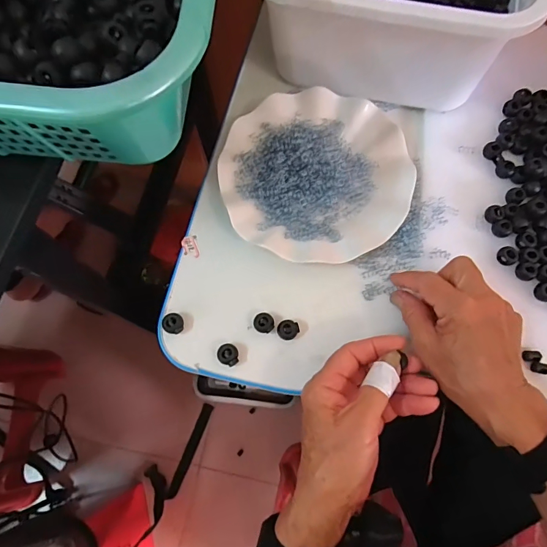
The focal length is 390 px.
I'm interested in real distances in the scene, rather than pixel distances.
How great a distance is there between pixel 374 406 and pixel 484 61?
1.089 feet

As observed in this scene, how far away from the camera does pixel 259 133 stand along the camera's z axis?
39.1cm

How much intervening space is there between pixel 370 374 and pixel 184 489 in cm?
77.9

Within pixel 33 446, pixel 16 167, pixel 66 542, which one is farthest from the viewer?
pixel 33 446

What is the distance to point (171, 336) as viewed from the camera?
1.133ft

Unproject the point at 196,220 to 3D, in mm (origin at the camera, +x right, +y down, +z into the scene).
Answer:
(-75, -51, 383)

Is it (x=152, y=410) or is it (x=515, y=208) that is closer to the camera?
(x=515, y=208)

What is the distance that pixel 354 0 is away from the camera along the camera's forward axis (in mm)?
298

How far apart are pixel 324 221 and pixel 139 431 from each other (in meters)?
0.776

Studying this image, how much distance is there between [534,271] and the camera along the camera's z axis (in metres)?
0.342

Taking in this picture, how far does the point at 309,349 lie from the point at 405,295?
0.326 feet

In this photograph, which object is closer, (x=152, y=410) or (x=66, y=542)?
(x=66, y=542)

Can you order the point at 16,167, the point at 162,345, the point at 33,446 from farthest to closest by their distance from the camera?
the point at 33,446, the point at 162,345, the point at 16,167

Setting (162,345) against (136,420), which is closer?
(162,345)

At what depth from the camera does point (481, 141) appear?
1.287ft

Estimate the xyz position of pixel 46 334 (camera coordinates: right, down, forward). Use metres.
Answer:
(-0.603, 0.165, 1.068)

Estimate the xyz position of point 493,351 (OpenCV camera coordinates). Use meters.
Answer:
(0.159, 0.056, 0.269)

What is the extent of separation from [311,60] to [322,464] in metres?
0.368

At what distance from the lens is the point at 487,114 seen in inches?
15.82

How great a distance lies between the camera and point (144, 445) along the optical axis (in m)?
0.910

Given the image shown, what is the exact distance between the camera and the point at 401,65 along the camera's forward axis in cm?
36.9

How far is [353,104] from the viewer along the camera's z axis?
1.301ft

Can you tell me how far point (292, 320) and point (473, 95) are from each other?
309 mm
